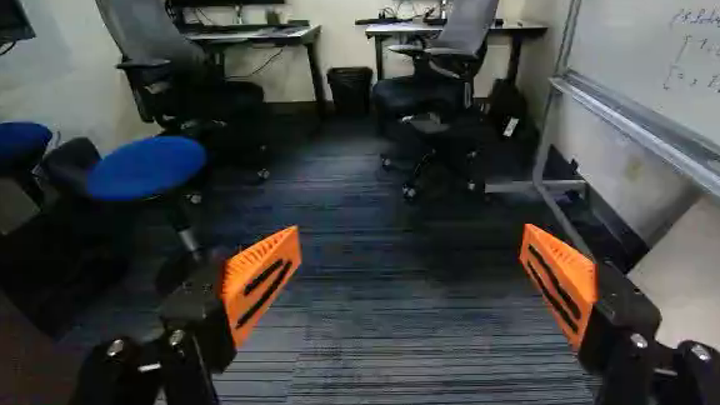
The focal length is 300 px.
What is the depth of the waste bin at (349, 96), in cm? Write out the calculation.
Physical span ≈ 40.3 cm
Opposite edges: (349, 68), (349, 115)
Apparent span = 115 - 68 = 47 px
Depth = focal length · physical span / apparent span = 300 · 40.3 / 47 = 257.2 cm
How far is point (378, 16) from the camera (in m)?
2.460
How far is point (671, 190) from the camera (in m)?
1.073
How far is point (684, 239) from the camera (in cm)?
88.8
